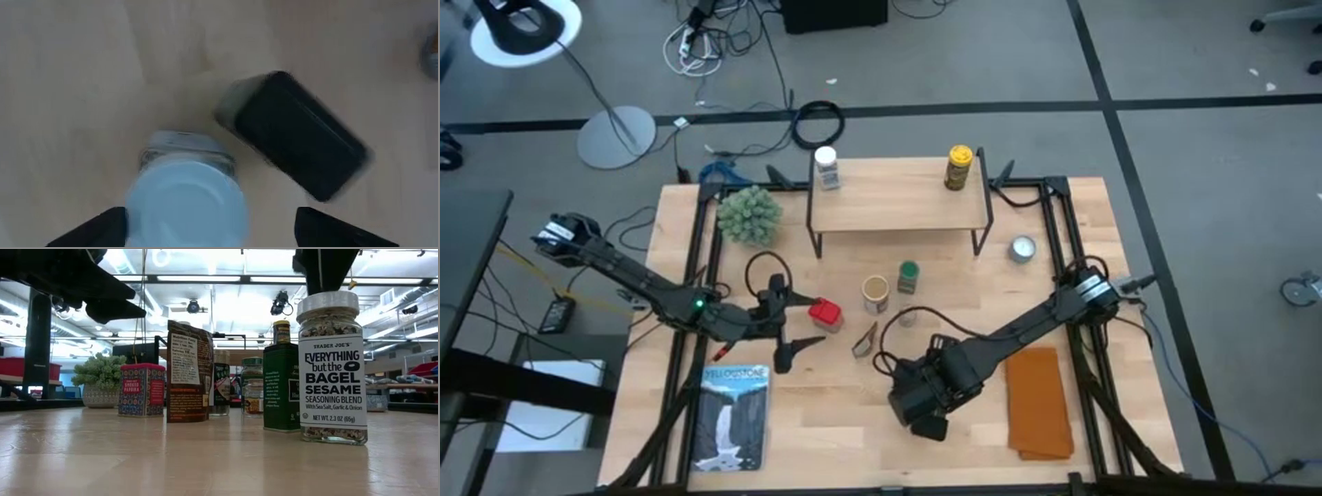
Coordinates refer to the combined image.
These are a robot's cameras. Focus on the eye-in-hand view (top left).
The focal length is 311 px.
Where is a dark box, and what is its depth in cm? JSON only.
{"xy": [292, 134], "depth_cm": 12.5}
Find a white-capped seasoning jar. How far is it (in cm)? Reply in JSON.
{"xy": [186, 215], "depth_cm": 10.4}
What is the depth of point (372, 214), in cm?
22.1
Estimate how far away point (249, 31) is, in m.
0.195
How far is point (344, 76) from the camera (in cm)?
20.0
